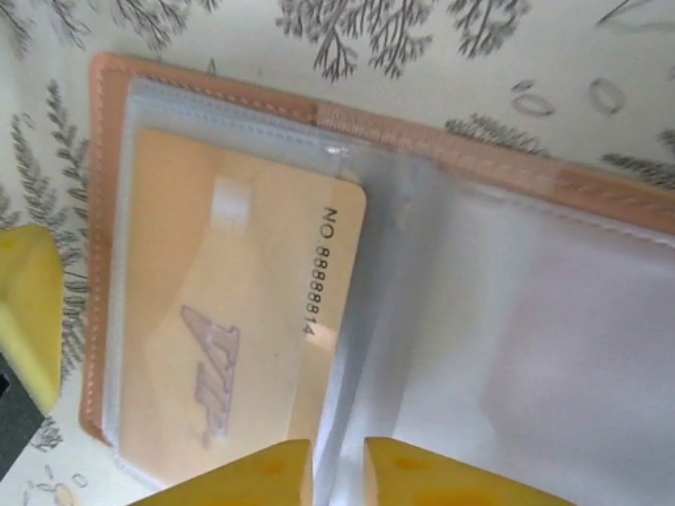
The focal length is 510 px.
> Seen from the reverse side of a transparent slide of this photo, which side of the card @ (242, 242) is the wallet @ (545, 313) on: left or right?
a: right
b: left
b
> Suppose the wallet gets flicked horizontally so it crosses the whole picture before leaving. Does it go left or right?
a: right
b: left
b
